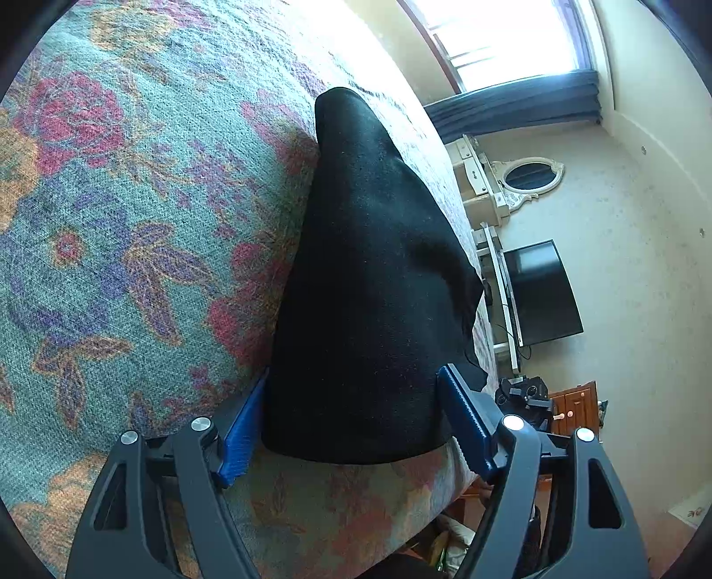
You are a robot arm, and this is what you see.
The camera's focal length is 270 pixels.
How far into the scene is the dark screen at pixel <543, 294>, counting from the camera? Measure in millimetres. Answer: about 1646 millimetres
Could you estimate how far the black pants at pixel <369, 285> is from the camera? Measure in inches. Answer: about 4.3 inches
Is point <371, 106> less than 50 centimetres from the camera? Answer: yes
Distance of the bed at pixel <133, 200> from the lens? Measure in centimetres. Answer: about 6.6 centimetres
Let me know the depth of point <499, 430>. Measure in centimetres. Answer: about 6.9 centimetres
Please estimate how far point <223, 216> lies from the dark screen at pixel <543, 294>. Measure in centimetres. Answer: about 209.9 centimetres
